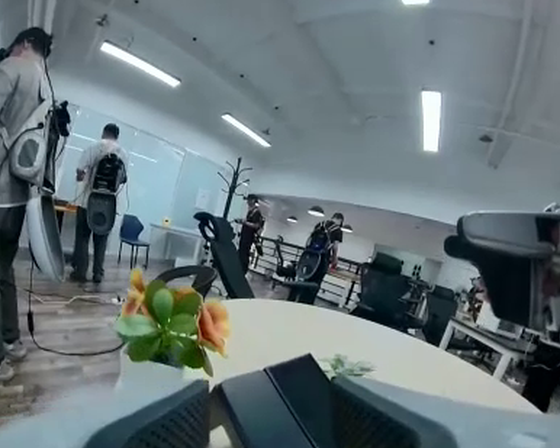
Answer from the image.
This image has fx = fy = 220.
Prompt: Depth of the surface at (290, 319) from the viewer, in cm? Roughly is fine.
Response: 62 centimetres

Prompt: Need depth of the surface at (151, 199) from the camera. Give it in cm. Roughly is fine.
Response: 404 centimetres

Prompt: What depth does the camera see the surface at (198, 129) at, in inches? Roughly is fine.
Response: 181 inches

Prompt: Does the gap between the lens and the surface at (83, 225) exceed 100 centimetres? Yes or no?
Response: yes

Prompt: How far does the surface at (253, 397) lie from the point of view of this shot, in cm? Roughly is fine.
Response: 13 centimetres

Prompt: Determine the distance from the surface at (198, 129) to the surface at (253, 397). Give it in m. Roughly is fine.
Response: 5.29 metres

